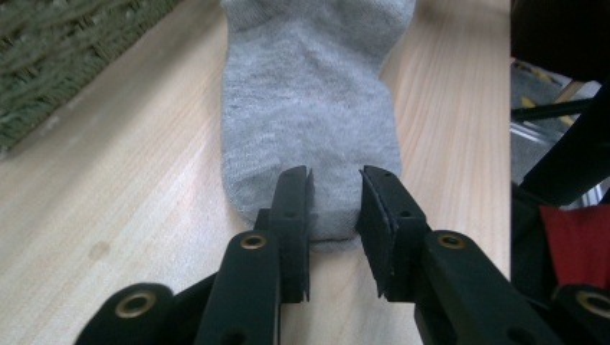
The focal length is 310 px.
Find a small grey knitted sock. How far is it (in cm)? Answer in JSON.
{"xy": [308, 111], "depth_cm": 12.6}
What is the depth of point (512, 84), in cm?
126.6
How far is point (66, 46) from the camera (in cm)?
11.8
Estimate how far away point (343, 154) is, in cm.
11.8
